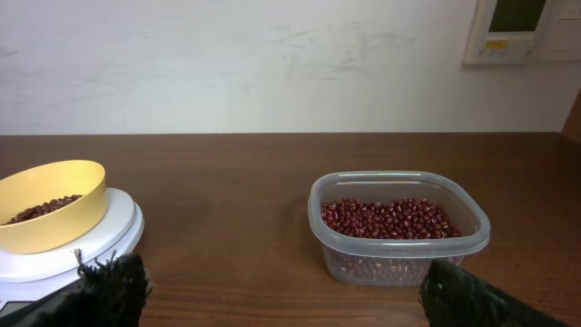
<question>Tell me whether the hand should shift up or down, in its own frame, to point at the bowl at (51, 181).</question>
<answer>down</answer>
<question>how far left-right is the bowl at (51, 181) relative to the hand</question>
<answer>left: 28.3 cm</answer>
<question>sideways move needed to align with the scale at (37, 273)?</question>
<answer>left: 23.3 cm</answer>
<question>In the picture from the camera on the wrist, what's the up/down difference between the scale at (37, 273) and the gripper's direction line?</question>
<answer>down: 13.4 cm</answer>
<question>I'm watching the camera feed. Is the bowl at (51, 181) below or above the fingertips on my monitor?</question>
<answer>above</answer>
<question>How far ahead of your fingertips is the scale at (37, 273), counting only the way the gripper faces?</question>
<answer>roughly 13.0 cm</answer>
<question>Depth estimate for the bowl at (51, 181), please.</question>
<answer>roughly 34.7 cm</answer>
